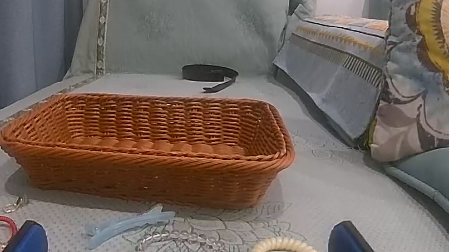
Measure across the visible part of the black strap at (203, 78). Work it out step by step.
Real size ≈ 17.5 cm
Endpoints: (183, 78), (236, 78)
Size in pixels = 236 − 183 = 53 px
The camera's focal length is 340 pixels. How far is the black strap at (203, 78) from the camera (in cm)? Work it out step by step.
Depth = focal length × real size ÷ size in pixels = 340 × 17.5 ÷ 53 = 112.3 cm
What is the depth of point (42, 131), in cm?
38.3
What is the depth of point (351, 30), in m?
0.680
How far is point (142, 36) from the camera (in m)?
1.194
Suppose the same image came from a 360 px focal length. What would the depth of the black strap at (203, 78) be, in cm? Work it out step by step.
Depth = focal length × real size ÷ size in pixels = 360 × 17.5 ÷ 53 = 118.9 cm
